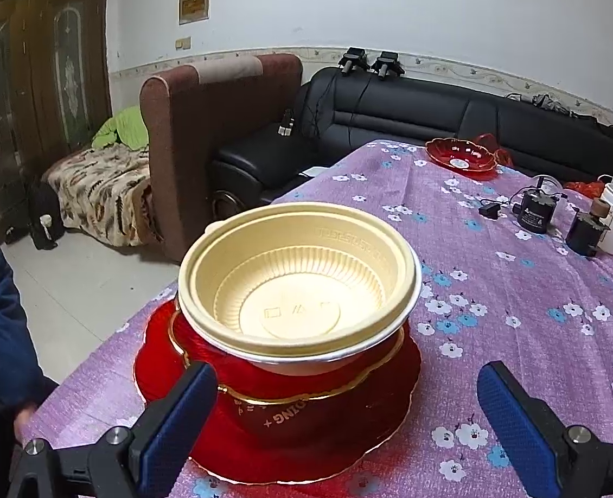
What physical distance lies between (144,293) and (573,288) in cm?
161.1

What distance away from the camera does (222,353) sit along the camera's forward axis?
0.202 m

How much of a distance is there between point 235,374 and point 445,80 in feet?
5.922

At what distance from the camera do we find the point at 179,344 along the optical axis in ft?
0.642

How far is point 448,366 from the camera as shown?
0.848ft

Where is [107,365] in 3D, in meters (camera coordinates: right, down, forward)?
(-0.180, 0.098, 0.244)

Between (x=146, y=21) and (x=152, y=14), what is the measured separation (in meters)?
0.092

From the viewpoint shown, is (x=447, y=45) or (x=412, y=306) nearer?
(x=412, y=306)

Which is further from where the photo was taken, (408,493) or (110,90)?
(110,90)

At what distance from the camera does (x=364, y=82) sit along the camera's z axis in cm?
151.7

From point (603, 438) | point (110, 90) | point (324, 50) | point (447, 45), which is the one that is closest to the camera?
point (603, 438)

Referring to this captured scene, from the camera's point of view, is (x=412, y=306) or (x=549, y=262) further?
(x=549, y=262)

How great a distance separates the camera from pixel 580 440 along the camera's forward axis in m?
0.051

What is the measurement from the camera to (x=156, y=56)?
88.62 inches

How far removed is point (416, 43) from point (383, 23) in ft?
0.714

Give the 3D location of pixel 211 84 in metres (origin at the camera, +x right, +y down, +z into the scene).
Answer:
(-0.413, -0.685, 1.236)

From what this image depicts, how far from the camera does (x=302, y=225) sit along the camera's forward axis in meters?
0.264

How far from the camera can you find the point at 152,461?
63 mm

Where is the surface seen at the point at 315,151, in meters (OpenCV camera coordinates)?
(0.041, -0.499, 1.661)

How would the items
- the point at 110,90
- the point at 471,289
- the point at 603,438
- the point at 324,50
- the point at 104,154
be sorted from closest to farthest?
the point at 603,438, the point at 471,289, the point at 324,50, the point at 104,154, the point at 110,90

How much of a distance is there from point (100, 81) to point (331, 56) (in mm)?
2303

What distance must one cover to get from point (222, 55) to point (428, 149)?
1.958 m

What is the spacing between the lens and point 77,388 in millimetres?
222
